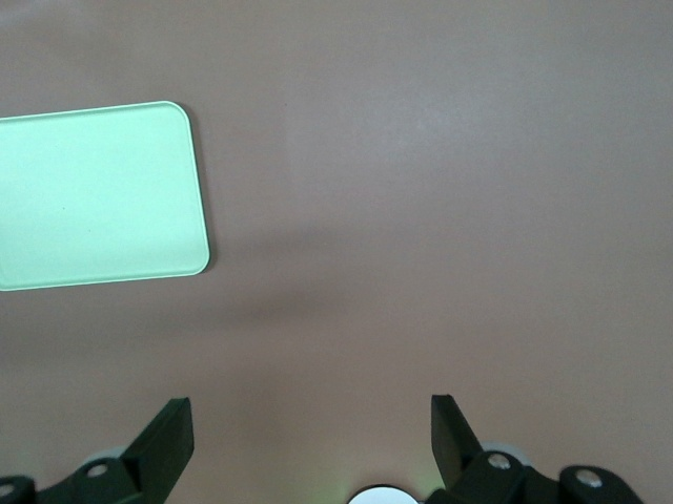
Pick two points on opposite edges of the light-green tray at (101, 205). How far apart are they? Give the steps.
Actual size: about 26.9 cm
Edges: (91, 109), (105, 282)
Apparent size = sqrt((105 - 91)^2 + (282 - 109)^2) = 174 px
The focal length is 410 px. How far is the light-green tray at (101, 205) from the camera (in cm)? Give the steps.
Depth = focal length * actual size / apparent size = 410 * 26.9 / 174 = 63.4 cm
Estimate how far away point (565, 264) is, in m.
0.630
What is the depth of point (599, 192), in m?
0.607
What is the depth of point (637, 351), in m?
0.653
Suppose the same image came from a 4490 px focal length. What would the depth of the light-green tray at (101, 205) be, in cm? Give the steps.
Depth = focal length * actual size / apparent size = 4490 * 26.9 / 174 = 694.1 cm
